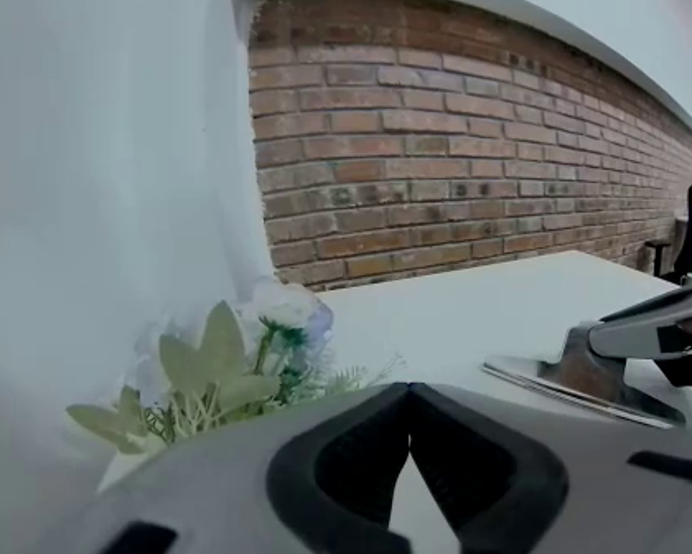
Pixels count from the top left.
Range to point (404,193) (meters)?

Looks like 0.589 m.

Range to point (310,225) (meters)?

Looks like 0.595 m.

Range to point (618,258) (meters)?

Looks like 0.748 m.

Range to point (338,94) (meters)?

Looks like 0.502 m.

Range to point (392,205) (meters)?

Looks like 0.597 m.

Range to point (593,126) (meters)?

Looks like 0.543 m.

